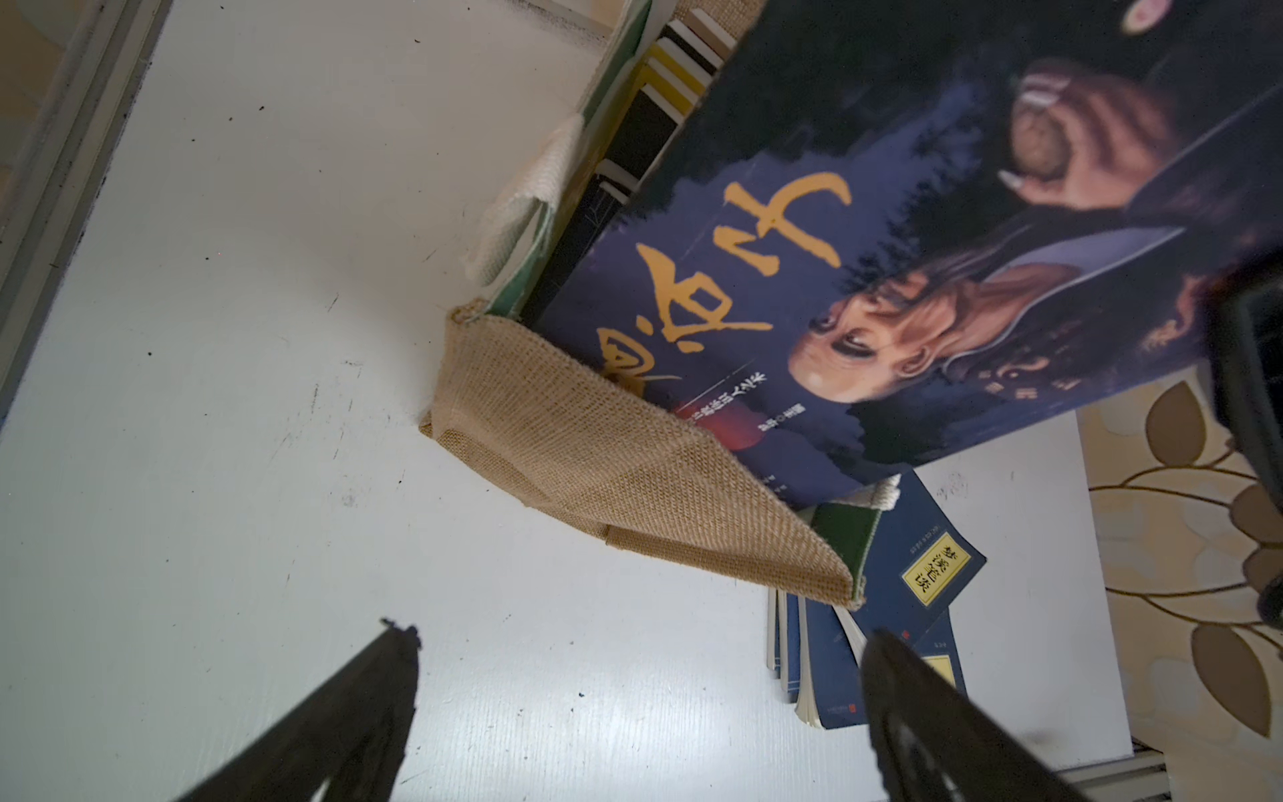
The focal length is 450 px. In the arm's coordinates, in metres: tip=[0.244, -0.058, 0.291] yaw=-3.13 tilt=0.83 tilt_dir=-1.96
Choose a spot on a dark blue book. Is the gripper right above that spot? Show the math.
Dark blue book: at (903, 278)
Going straight down, the gripper lands at: (497, 570)
Offset right in the picture ≈ 0.072 m
Offset up in the picture ≈ 0.087 m
Picture right, in the arm's axes = (cos(yaw), sin(yaw)) = (cos(-3.13), sin(-3.13)) = (-1.000, -0.012)
Picture up, in the arm's axes = (-sin(yaw), cos(yaw)) = (0.012, -1.000)
Move = offset right × picture right + offset up × picture up = 0.072 × (-1.000, -0.012) + 0.087 × (0.012, -1.000) = (-0.071, -0.088) m
New position = tip + move = (0.244, -0.058) + (-0.071, -0.088) = (0.173, -0.146) m
Length of the move = √((-0.071)² + (-0.088)²) = 0.113 m
Lined up (within 0.02 m)? 0.113 ≥ 0.02, so no
